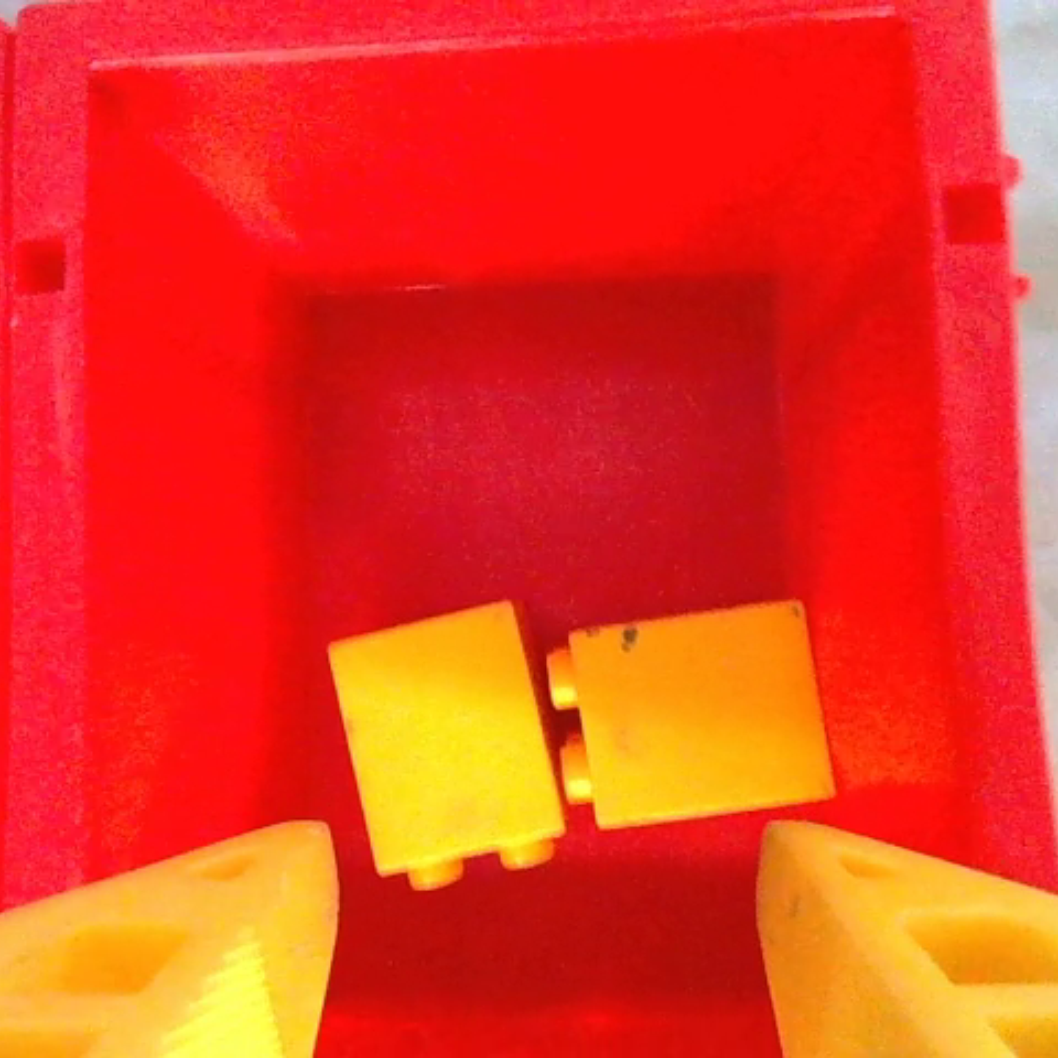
Question: A point further along the ray from the yellow lego seen at (702, 706) past the yellow block seen at (450, 761) lies on which side of the yellow block seen at (450, 761), left or right?
Answer: left

Question: Turned a quarter turn counterclockwise, would the yellow lego seen at (702, 706) sit above the yellow block seen at (450, 761) in the picture?
Answer: yes

